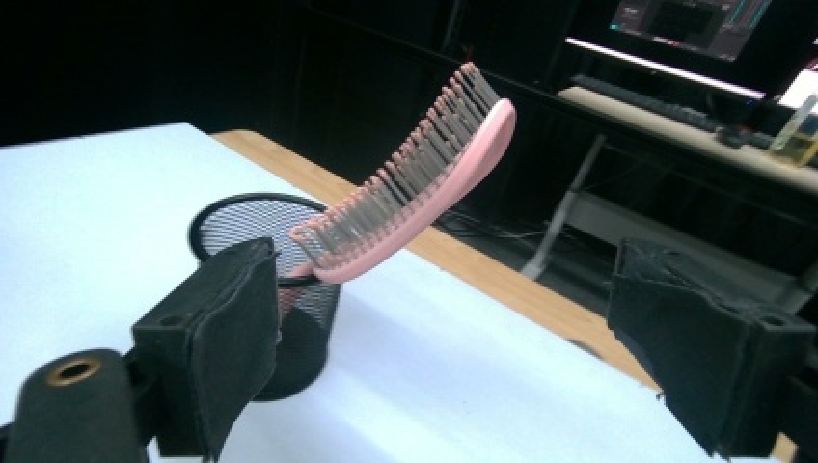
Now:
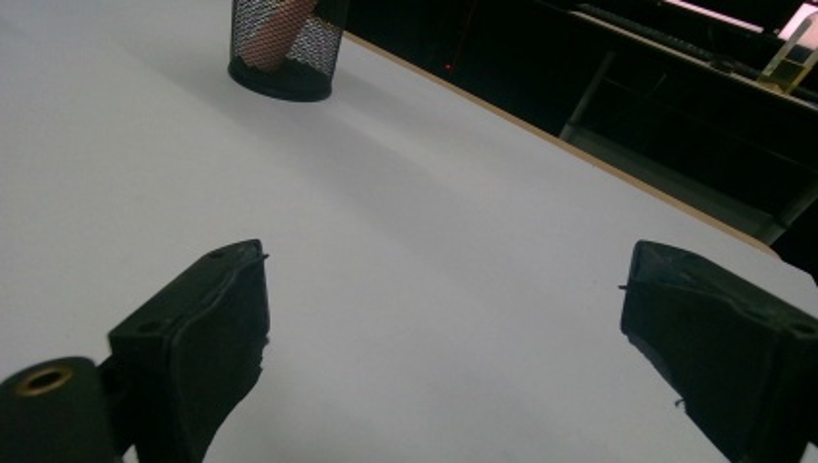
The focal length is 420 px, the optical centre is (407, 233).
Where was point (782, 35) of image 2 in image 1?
[784, 102]
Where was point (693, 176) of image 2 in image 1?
[704, 238]
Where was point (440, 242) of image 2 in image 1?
out of view
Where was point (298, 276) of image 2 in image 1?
out of view
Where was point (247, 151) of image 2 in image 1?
out of view
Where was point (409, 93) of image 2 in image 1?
[418, 311]
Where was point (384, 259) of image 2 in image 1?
out of view
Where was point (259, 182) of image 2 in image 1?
out of view
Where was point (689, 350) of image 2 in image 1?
on the gripper
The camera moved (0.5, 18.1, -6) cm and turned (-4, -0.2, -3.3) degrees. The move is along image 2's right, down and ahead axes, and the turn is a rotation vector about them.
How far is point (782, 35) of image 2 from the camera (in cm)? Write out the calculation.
Match in image 1: (784, 102)
Lens distortion: small
Without the rotation = (784, 102) rotated by (4, 0.2, 3.3) degrees = (803, 91)
Disparity in y = 91 - 35 = 56 px
Pixels from centre = 91 - 233 = -142 px
Depth = (focal length * move down - pixels from centre * move ahead) / disparity = (420 * 18.1 - (-142) * (-6)) / 56 = (7602 - 852) / 56 = 6750 / 56 = 120.5 cm
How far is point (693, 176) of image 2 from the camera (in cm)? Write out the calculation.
Match in image 1: (704, 238)
Lens distortion: small
Without the rotation = (704, 238) rotated by (4, 0.2, 3.3) degrees = (706, 226)
Disparity in y = 226 - 176 = 50 px
Pixels from centre = 226 - 233 = -7 px
Depth = (focal length * move down - pixels from centre * move ahead) / disparity = (420 * 18.1 - (-7) * (-6)) / 50 = (7602 - 42) / 50 = 7560 / 50 = 151.2 cm
